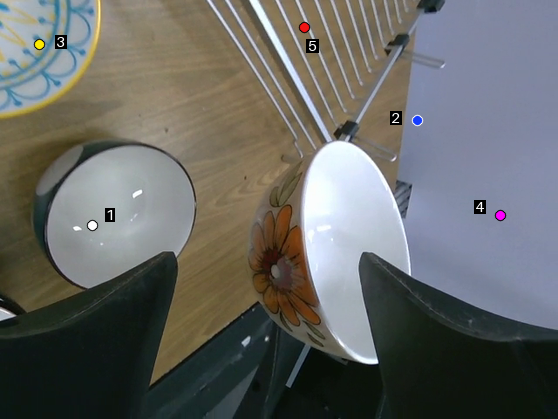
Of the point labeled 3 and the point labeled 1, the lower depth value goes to the point labeled 3.
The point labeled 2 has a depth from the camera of 28.7 inches.
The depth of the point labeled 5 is 16.0 inches.
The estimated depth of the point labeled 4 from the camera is 27.7 inches.
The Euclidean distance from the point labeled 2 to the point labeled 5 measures 16.4 inches.
